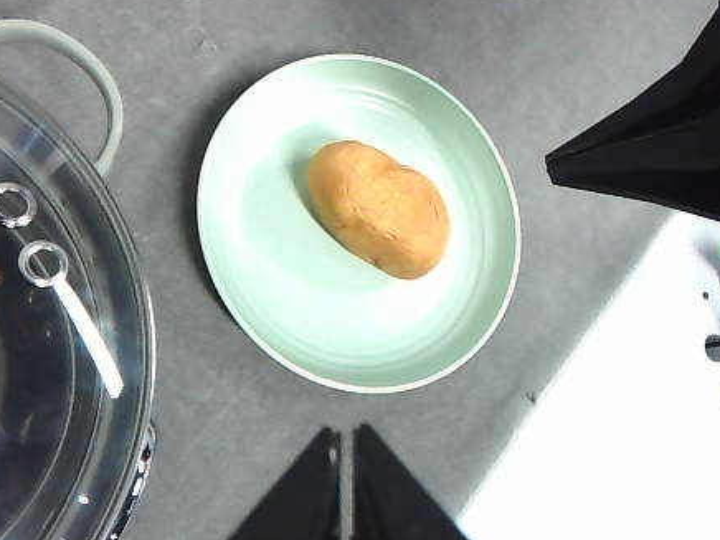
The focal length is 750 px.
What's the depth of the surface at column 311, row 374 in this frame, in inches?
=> 16.2 inches
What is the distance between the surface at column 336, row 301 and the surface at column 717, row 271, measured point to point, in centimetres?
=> 29.7 centimetres
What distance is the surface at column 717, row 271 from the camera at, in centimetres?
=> 55.4 centimetres
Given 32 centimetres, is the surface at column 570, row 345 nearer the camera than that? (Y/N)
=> N
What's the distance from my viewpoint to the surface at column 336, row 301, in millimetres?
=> 446 millimetres
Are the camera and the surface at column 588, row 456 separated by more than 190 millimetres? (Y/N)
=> Y
